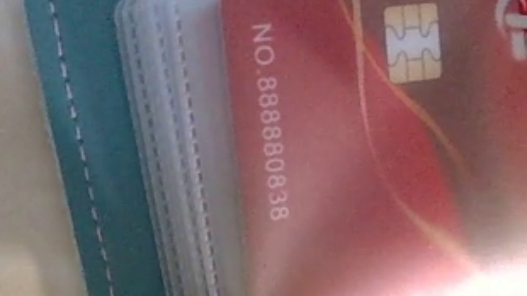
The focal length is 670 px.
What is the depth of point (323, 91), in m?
0.092
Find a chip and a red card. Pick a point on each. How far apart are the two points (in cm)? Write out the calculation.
Chip: pixel (413, 39), depth ≈ 9.4 cm
Red card: pixel (400, 201), depth ≈ 9.5 cm
Offset in the image plane ≈ 2.3 cm
Depth offset = 9.5 - 9.4 = 0.1 cm
Total distance = sqrt(offset in the image plane^2 + depth offset^2) = sqrt(2.3^2 + 0.1^2) = 2.3 cm
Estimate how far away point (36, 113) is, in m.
0.096
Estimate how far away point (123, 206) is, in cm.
9.6
